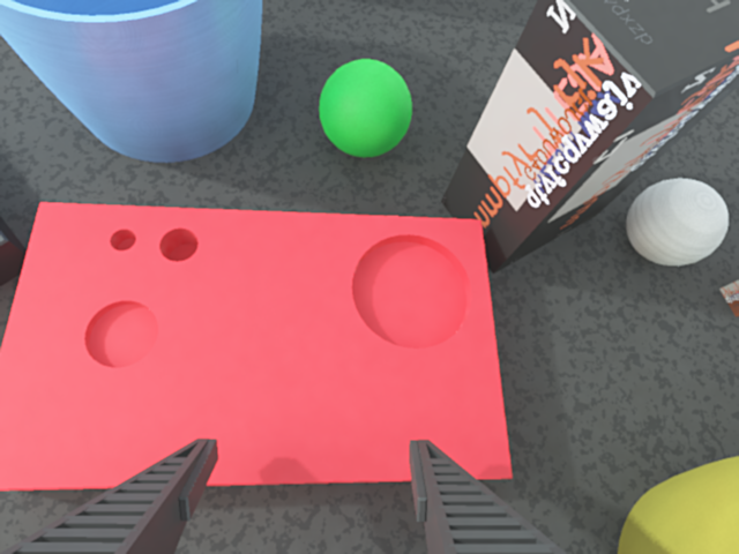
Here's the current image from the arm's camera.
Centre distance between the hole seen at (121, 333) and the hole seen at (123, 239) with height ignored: 3.6 centimeters
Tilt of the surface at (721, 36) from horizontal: 0°
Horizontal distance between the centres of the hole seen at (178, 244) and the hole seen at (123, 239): 2.0 centimeters
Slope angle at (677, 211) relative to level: 38°
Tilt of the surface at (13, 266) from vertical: 0°
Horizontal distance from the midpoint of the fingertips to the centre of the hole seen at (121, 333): 7.8 centimeters
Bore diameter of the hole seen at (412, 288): 4.7 centimeters
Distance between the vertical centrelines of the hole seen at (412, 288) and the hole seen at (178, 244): 9.1 centimeters
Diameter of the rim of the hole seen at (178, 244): 1.4 centimeters
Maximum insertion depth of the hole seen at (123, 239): 0.8 centimeters
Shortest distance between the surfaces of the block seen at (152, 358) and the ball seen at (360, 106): 3.8 centimeters
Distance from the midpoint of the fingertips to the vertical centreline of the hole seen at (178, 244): 9.1 centimeters
